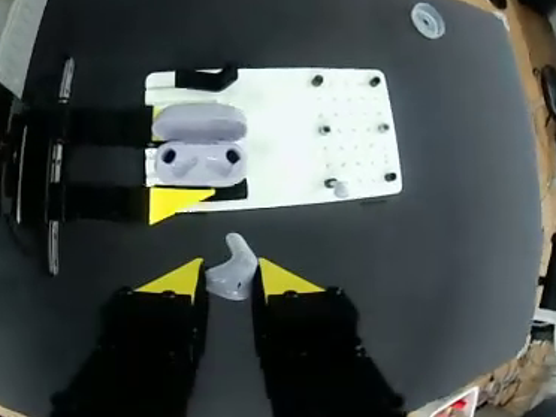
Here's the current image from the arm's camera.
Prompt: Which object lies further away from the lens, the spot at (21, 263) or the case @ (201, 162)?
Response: spot at (21, 263)

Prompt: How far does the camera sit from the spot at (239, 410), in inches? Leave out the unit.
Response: 13.2

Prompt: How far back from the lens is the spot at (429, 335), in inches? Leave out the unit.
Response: 15.4

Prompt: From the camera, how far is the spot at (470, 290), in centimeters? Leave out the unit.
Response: 40.8

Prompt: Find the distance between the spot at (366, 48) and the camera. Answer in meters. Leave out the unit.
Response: 0.376

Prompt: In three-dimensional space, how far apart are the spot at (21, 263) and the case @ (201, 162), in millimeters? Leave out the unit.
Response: 306

